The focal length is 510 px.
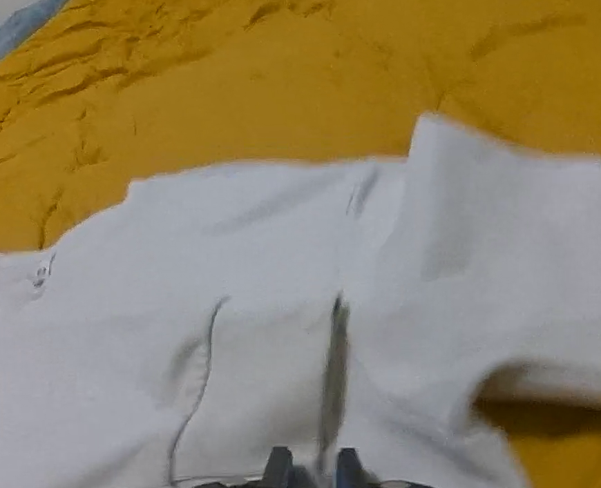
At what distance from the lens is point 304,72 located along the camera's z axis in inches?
18.87

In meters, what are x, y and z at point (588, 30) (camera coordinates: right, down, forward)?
(0.277, -0.226, 0.426)

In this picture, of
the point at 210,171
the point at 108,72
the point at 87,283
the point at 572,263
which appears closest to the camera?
the point at 572,263

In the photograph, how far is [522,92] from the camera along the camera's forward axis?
33.7cm

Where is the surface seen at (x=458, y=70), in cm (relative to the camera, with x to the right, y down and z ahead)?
(12.5, -14.5, 39.3)

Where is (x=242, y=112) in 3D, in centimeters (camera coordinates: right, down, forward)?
(-5.0, -11.6, 44.5)

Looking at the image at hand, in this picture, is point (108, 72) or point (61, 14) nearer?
point (108, 72)

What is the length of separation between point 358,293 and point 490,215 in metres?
0.067

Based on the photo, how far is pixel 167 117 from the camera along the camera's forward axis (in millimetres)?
506

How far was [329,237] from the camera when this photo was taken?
259 millimetres

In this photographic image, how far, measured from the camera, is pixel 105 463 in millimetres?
164

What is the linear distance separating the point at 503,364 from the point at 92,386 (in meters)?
0.181

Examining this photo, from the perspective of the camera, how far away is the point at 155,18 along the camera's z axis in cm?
114.8

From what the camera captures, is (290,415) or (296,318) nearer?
(290,415)

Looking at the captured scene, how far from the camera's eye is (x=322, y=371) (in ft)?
0.556

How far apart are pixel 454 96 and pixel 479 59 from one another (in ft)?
0.259

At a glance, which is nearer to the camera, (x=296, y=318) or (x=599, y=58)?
(x=296, y=318)

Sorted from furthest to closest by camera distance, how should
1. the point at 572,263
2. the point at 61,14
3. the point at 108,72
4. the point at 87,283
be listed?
the point at 61,14 > the point at 108,72 > the point at 87,283 > the point at 572,263

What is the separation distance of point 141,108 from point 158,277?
35.6cm

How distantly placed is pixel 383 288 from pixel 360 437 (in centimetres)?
7.2

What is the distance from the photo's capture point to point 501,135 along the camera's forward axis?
0.298m

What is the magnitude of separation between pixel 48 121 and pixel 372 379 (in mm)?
782

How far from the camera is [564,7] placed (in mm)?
490
